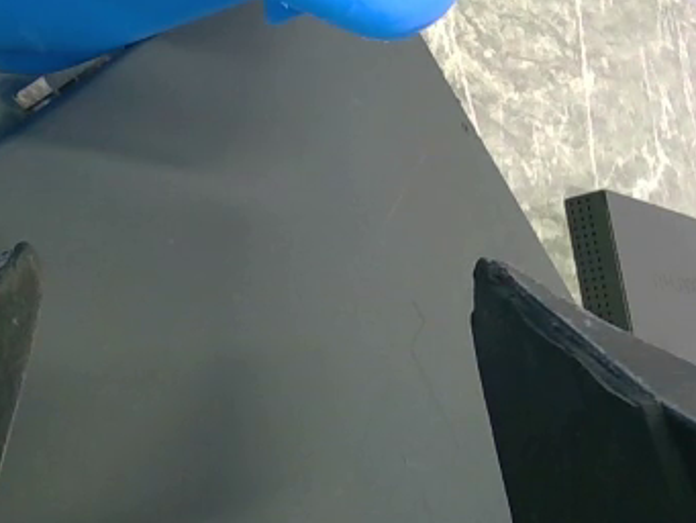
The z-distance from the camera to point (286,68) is 24.5 cm.
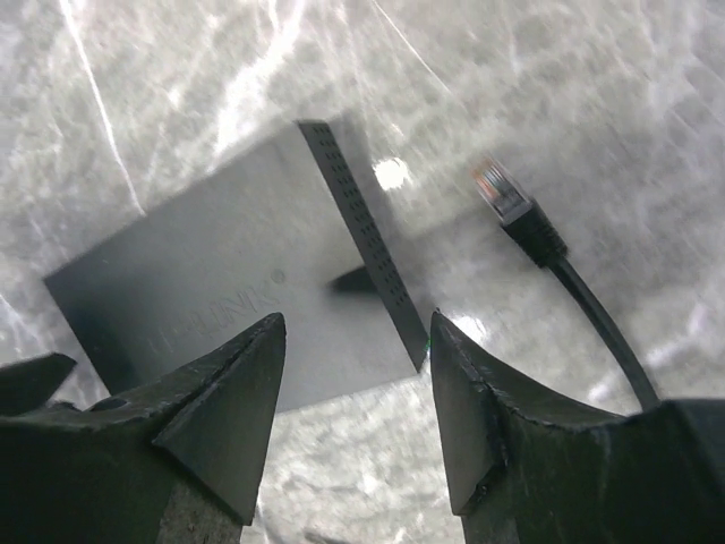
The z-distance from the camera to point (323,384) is 17.6 cm.
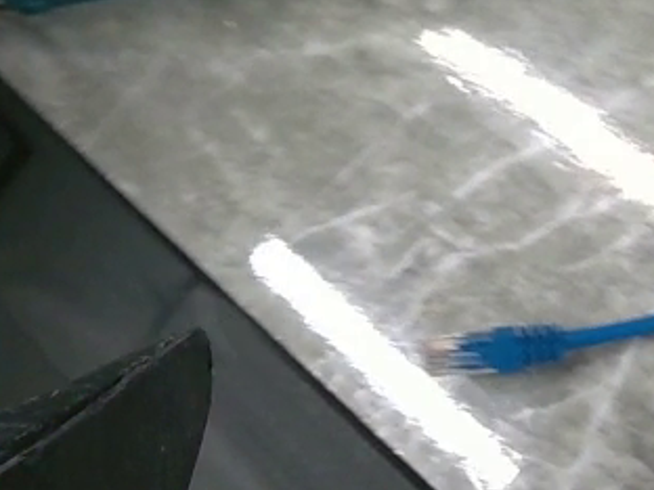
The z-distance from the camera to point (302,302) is 30.7 cm.
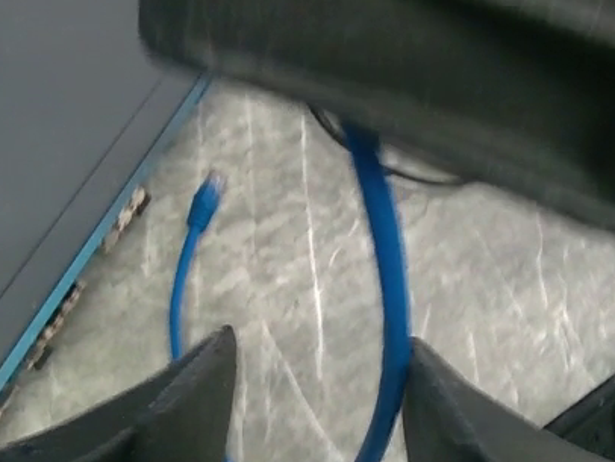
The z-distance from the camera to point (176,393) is 10.1 cm.
